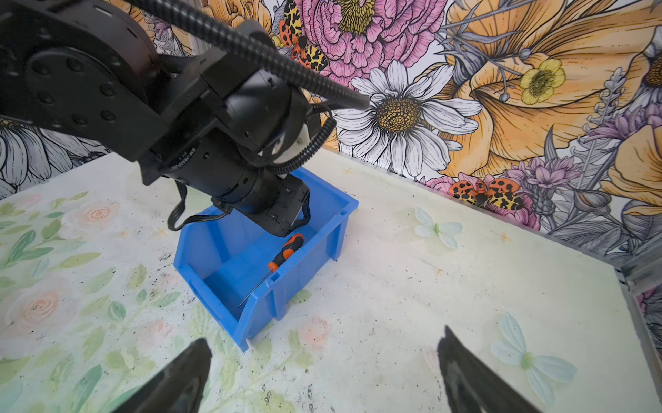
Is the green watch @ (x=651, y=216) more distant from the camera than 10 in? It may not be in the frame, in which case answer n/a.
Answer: n/a
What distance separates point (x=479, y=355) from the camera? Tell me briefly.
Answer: Point (x=479, y=355) sits 13.2 in from the camera.
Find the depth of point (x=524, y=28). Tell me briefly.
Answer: The distance between the lens and point (x=524, y=28) is 14.6 in.
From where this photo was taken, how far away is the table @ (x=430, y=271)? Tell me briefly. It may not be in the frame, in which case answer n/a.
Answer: The depth of the table @ (x=430, y=271) is 16.6 in.
